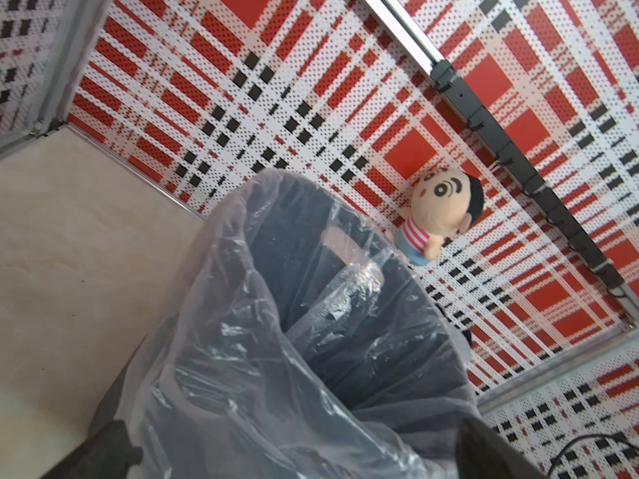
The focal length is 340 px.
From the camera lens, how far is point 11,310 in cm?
32.1

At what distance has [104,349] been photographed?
14.35 inches

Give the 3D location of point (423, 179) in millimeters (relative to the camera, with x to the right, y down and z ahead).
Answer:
(179, -97, 615)

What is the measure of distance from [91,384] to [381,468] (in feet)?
1.077

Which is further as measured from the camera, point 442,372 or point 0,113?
point 0,113

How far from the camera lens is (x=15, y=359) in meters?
0.299

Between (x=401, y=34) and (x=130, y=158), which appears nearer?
(x=401, y=34)

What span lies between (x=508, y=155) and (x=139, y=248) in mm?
608

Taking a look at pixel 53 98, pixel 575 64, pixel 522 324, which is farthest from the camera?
pixel 522 324

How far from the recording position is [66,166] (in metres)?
0.482

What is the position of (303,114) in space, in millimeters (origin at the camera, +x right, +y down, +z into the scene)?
(-30, -202, 591)

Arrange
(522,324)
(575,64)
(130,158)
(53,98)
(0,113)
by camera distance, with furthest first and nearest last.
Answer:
(522,324) > (130,158) > (575,64) > (53,98) > (0,113)

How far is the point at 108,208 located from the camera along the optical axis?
0.492 meters

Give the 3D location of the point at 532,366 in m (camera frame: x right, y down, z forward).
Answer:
(0.563, 0.320, 0.956)

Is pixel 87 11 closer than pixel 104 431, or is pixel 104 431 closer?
pixel 104 431

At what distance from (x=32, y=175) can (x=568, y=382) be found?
3.906ft

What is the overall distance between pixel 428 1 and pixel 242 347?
54.1cm

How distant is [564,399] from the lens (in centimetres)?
88.5

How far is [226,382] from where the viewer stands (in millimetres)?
151

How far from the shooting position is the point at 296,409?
0.148m

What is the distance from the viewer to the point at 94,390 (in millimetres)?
333

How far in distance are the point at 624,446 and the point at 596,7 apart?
797 mm

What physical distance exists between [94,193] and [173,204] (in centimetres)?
13.8
